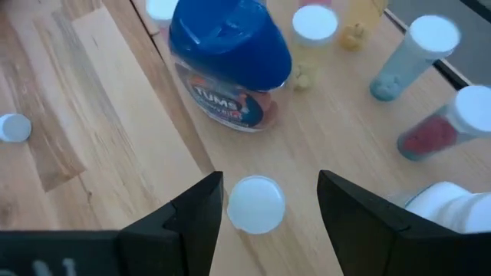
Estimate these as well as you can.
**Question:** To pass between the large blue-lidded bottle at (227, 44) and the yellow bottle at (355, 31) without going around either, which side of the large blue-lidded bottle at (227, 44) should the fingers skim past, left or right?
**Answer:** right

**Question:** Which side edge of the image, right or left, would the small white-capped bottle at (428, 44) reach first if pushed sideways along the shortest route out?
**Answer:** right

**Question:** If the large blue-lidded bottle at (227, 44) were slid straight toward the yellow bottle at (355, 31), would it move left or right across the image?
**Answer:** right

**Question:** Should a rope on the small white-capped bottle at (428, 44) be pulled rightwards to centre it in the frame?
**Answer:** no

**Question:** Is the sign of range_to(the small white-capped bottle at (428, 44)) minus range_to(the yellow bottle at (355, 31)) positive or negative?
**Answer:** negative

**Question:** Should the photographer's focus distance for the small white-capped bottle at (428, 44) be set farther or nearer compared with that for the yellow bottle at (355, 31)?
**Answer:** nearer

